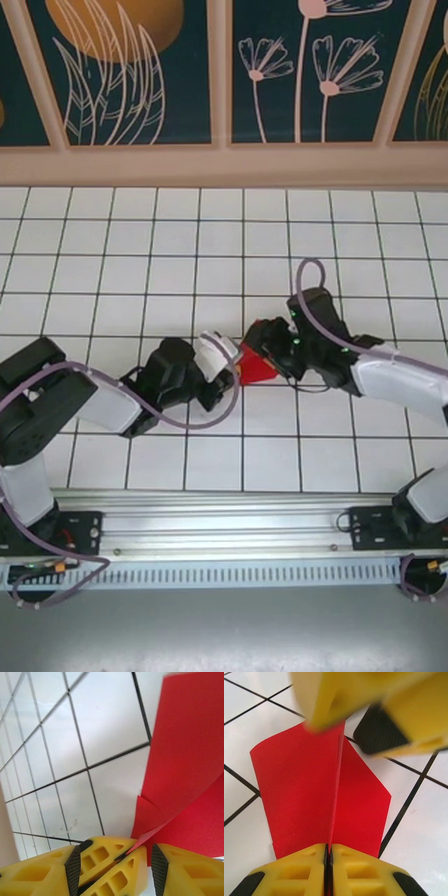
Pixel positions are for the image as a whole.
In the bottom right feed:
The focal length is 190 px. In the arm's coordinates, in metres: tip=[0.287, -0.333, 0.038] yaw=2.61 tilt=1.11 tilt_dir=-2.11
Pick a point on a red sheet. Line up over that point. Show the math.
Red sheet: pixel (303, 793)
Going straight down, the gripper lands at: (327, 867)
Gap right in the image ~ -0.019 m
Gap up in the image ~ 0.055 m
Image right, in the arm's axes = (cos(yaw), sin(yaw)) = (cos(2.61), sin(2.61)) = (-0.862, 0.507)
Image up, in the arm's axes = (-sin(yaw), cos(yaw)) = (-0.507, -0.862)
Move = gap right * image right + gap up * image up = -0.019 * (-0.862, 0.507) + 0.055 * (-0.507, -0.862) = (-0.012, -0.057) m
Target = tip + move = (0.287, -0.333) + (-0.012, -0.057) = (0.275, -0.390) m
Length of the move = sqrt((-0.012)**2 + (-0.057)**2) = 0.058 m
Lined up to begin with (within 0.02 m)? 0.058 >= 0.02, so no
